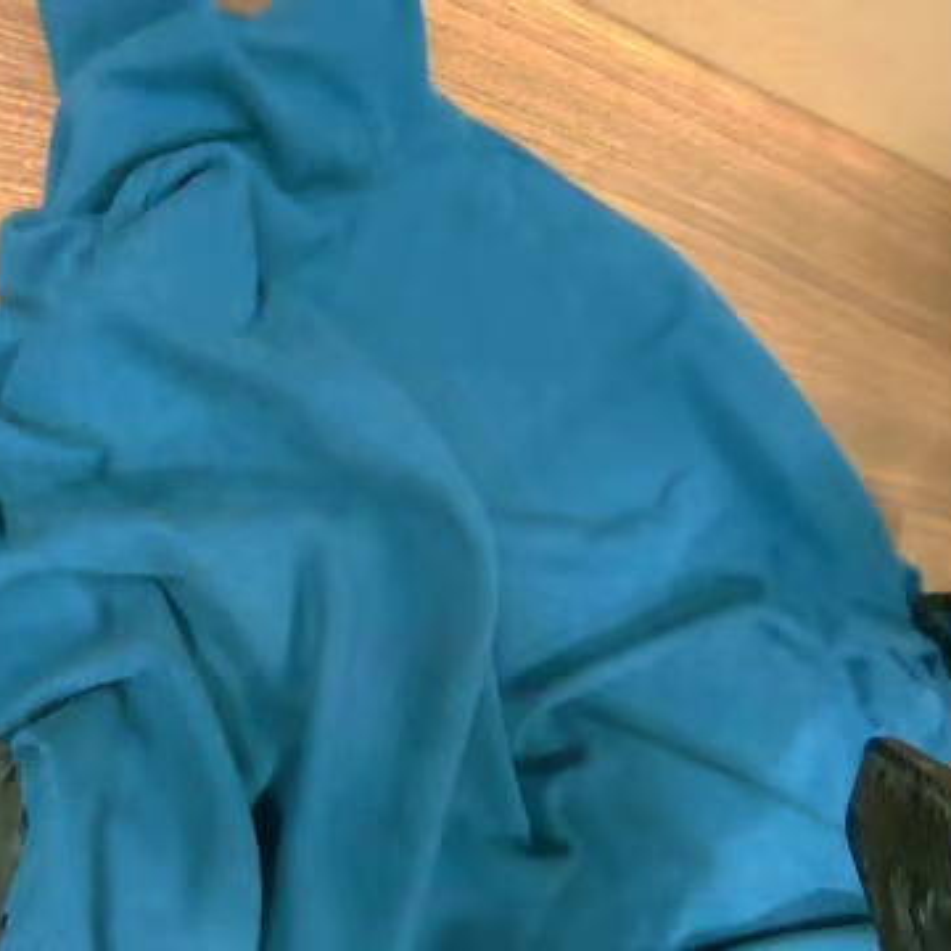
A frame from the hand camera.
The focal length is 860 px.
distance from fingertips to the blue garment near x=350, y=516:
21.8 cm
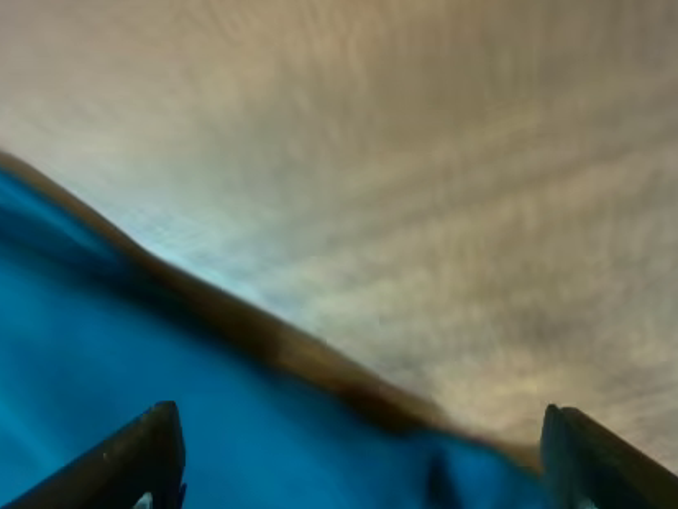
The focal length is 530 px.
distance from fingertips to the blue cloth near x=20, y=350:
16.6 cm
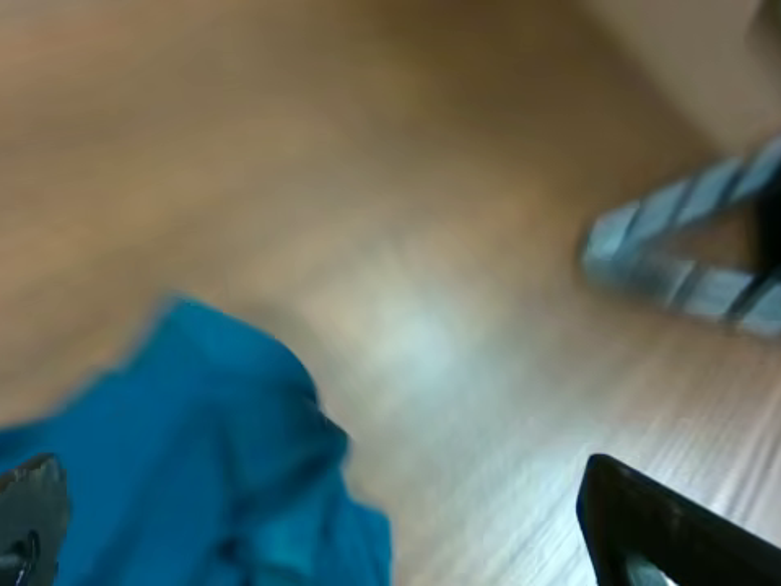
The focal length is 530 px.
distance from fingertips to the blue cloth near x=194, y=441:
23.1 cm
